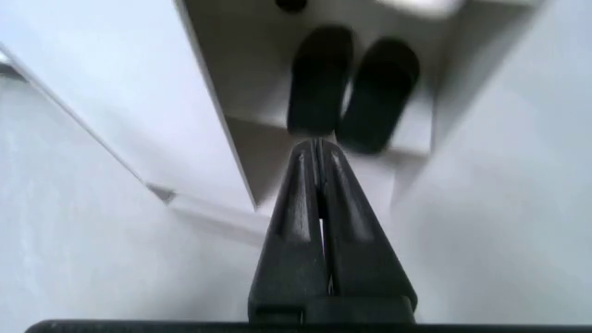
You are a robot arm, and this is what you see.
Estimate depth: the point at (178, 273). 70 cm
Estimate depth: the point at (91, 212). 79 cm
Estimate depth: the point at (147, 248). 73 cm
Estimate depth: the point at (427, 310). 64 cm
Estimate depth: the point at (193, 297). 67 cm
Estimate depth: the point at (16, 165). 89 cm
